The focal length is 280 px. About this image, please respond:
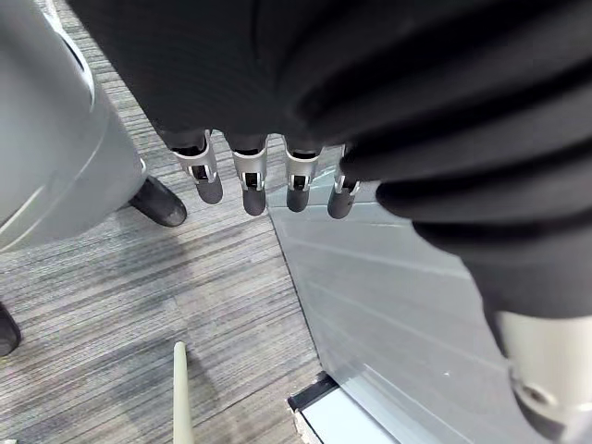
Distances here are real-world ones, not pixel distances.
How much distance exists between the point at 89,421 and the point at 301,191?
694 millimetres

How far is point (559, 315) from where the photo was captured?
0.07 meters

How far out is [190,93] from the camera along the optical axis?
2.88 inches

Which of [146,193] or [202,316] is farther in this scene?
[202,316]

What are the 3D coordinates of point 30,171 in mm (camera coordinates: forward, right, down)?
(181, -177, -38)

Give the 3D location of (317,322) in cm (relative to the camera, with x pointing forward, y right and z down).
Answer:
(62.7, 3.3, 20.5)

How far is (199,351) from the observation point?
0.62m

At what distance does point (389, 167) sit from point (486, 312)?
5.5 cm

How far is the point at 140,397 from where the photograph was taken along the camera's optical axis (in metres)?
0.58

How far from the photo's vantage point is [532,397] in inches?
2.59

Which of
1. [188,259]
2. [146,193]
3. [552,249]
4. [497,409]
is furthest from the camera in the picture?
[188,259]

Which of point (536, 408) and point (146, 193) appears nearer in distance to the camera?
point (536, 408)

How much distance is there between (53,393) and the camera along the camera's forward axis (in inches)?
20.47

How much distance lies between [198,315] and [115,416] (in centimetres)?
25.2

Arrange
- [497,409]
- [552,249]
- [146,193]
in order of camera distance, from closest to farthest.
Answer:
[552,249] → [497,409] → [146,193]

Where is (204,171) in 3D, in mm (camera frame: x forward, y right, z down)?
(155, -54, -33)

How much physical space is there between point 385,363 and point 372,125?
0.47 meters

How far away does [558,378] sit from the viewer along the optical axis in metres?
0.08

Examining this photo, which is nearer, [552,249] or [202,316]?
[552,249]

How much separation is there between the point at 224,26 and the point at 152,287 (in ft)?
1.97

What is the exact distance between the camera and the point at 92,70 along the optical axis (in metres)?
0.47

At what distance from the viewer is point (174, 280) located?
57.5 cm

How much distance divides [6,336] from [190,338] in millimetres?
295
